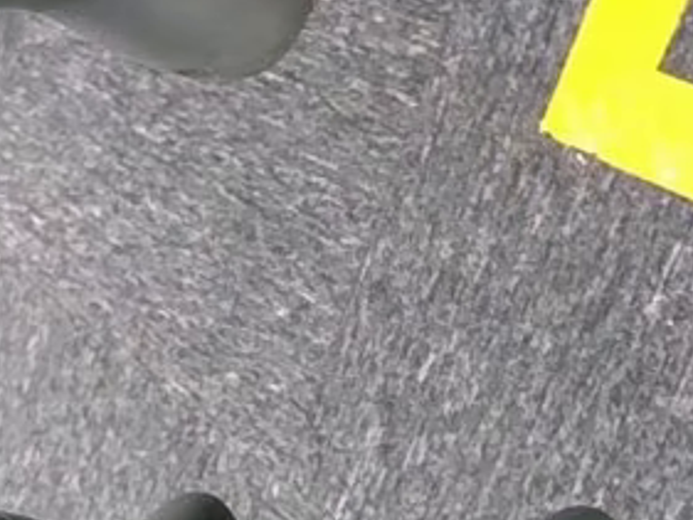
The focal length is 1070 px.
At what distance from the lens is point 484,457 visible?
26.40 inches

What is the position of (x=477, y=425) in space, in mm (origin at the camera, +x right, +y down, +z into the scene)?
(84, 107, 676)

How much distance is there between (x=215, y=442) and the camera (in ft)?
2.740

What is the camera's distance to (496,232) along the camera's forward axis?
675 mm

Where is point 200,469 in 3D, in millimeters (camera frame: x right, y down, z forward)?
(-118, 170, 845)

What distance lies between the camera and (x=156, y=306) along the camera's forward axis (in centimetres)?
88.9

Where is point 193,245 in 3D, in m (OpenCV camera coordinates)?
(-0.123, -0.010, 0.862)

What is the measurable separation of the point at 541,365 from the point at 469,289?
72 mm

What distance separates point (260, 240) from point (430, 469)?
22.8 centimetres

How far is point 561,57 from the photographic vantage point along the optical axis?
655 millimetres

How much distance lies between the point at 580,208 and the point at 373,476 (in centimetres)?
23.5

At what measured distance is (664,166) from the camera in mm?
607

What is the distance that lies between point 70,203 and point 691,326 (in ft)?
1.952

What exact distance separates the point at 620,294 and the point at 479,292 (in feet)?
0.318

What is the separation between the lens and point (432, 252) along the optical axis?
2.319 feet

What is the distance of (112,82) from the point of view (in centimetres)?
94.4

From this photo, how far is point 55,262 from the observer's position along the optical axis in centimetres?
98.8

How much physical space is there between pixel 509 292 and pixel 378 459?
154mm
